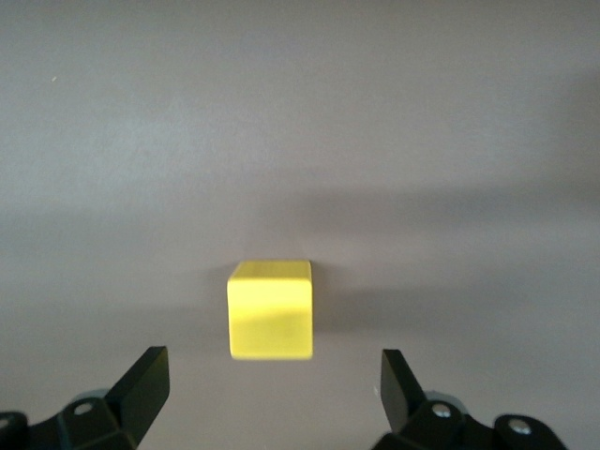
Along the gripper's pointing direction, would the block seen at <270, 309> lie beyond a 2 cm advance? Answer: yes
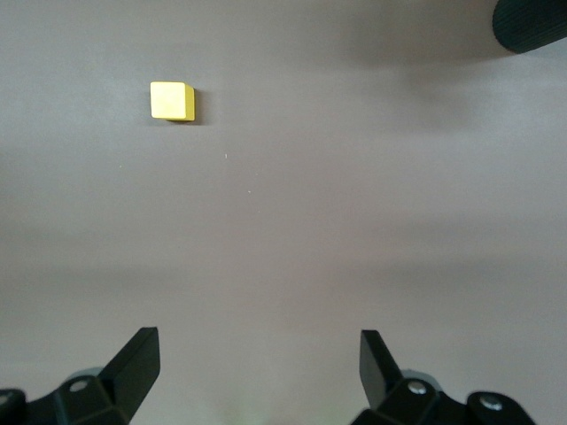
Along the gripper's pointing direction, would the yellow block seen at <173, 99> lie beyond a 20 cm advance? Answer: yes
